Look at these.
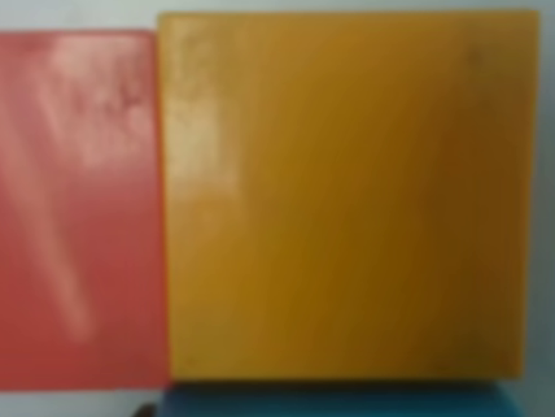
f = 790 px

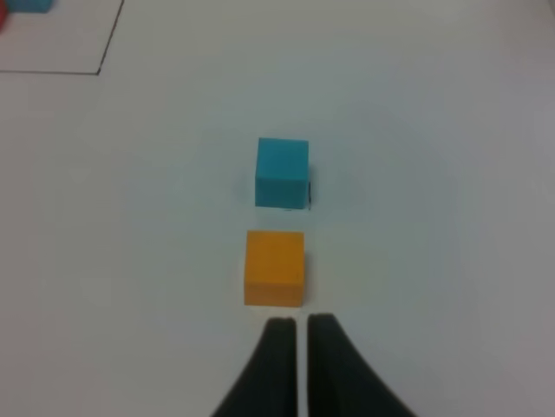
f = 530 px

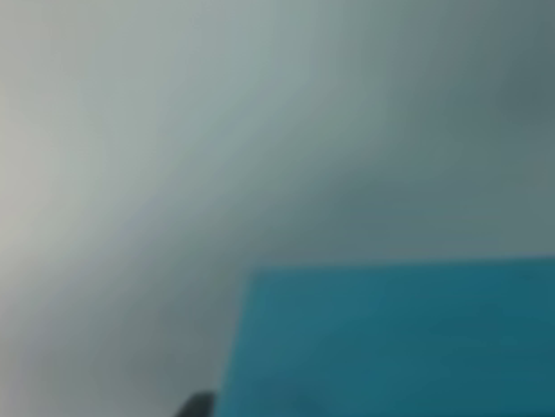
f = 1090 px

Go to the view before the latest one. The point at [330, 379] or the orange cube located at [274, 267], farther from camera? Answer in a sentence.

Comparing how far the point at [330, 379] and the orange cube located at [274, 267] are from the camera, the farther is the orange cube located at [274, 267].

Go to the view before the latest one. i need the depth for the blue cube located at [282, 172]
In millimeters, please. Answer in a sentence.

The blue cube located at [282, 172] sits 405 mm from the camera.

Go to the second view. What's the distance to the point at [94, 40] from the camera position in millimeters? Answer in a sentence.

The estimated depth of the point at [94, 40] from the camera is 542 mm.

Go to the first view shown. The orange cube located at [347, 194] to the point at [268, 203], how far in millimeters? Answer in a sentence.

A string stretched from the orange cube located at [347, 194] to the point at [268, 203] would measure 9 mm.

